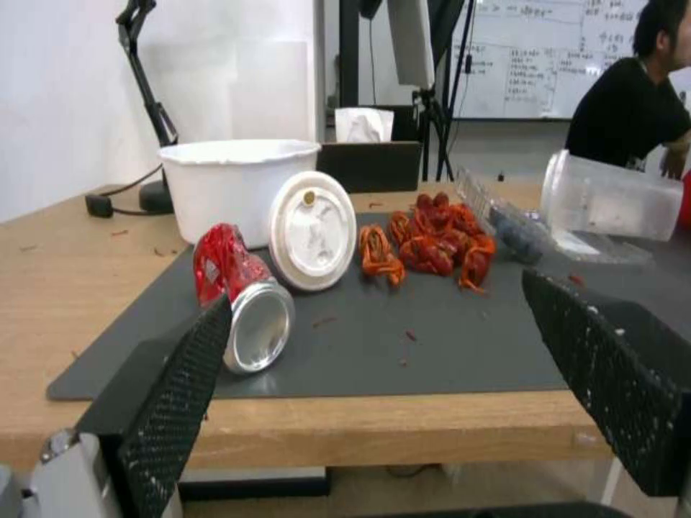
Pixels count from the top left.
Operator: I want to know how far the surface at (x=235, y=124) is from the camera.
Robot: 77.7 centimetres.
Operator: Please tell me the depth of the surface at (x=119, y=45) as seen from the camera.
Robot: 75.4 centimetres.
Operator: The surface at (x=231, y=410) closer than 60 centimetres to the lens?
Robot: Yes.
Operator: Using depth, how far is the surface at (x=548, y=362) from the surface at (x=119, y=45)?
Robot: 90.7 centimetres.
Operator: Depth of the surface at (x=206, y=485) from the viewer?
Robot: 111.7 centimetres.
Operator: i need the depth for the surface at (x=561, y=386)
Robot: 24.2 centimetres.
